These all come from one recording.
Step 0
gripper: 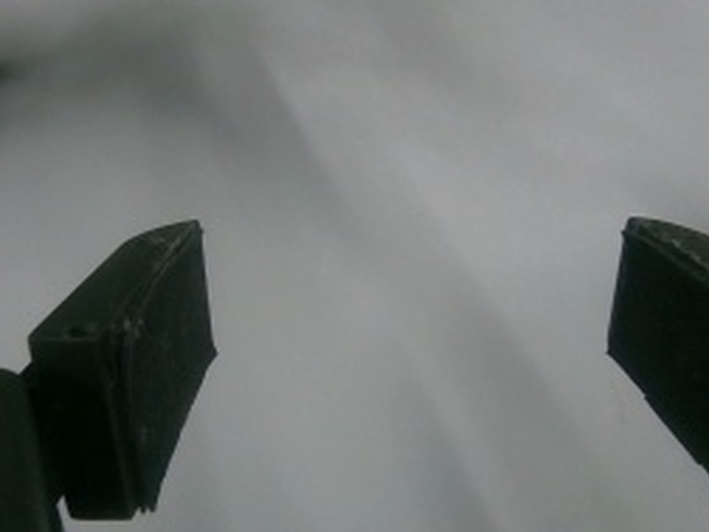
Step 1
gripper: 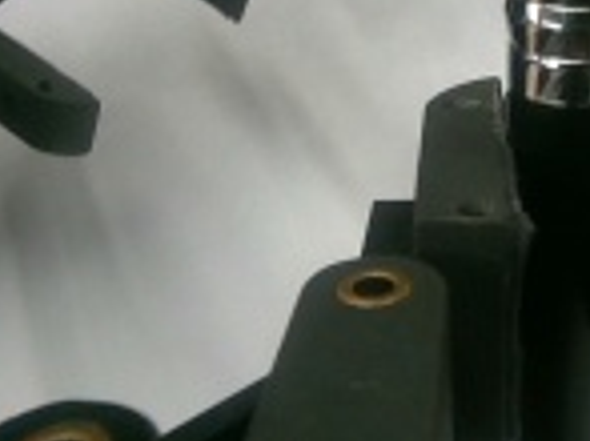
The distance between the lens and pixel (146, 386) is 0.282 meters.
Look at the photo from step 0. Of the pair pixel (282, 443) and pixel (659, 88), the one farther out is pixel (659, 88).
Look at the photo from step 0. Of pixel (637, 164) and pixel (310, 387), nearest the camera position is pixel (310, 387).
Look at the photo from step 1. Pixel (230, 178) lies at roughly 0.316 meters from the camera.
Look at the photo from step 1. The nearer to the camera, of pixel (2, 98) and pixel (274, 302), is pixel (2, 98).
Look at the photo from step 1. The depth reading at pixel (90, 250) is 0.340 meters.
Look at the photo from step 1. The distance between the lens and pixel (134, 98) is 0.384 meters.
